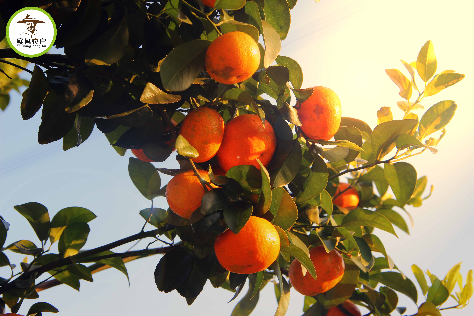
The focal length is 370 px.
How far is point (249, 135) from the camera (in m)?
0.382
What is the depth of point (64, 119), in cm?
40.9
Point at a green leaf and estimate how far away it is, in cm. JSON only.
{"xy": [110, 41], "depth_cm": 35.6}
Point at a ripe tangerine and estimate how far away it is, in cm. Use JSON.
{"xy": [248, 247], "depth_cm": 35.8}
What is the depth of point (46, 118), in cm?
40.4
